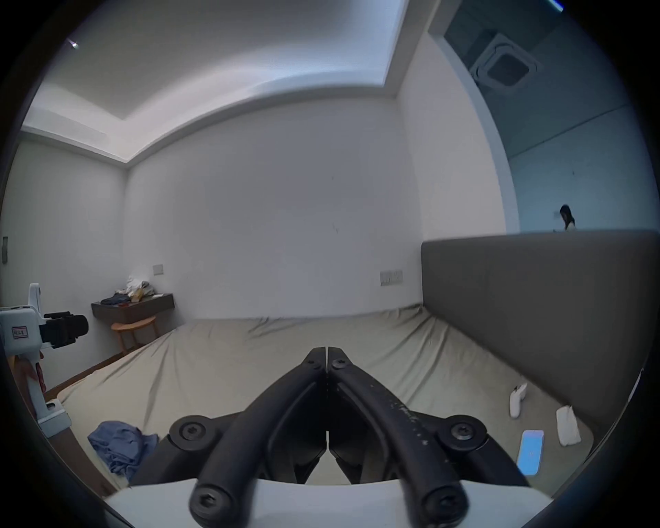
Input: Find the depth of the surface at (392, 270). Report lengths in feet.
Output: 4.7 feet
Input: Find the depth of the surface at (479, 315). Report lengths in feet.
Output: 2.3 feet
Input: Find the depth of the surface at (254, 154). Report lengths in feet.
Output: 4.6 feet
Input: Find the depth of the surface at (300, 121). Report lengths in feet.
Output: 4.5 feet
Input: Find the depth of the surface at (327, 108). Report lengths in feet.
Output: 4.4 feet
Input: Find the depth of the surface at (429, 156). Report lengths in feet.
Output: 3.6 feet
